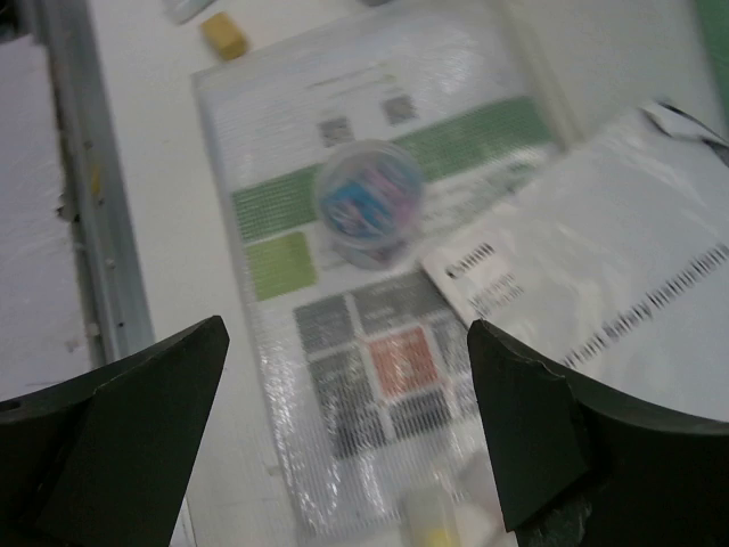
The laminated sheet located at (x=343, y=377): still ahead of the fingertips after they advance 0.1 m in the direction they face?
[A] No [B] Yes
A
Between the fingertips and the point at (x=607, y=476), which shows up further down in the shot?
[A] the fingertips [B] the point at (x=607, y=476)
B
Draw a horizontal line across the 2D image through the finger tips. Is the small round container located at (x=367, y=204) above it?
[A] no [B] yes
B
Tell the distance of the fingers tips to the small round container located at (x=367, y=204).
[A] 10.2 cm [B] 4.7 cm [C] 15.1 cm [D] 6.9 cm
C
